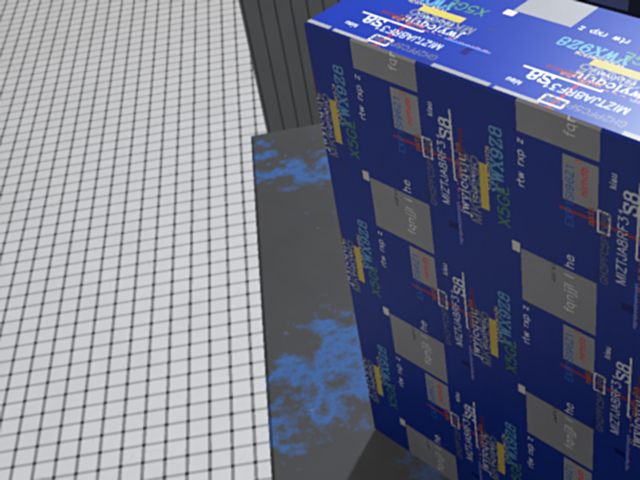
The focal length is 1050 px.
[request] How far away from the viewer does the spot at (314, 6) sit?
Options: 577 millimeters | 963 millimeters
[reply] 963 millimeters
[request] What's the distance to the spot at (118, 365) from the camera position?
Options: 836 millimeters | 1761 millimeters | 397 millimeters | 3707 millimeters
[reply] 1761 millimeters
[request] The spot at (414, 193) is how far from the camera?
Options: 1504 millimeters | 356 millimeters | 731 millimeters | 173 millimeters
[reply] 356 millimeters
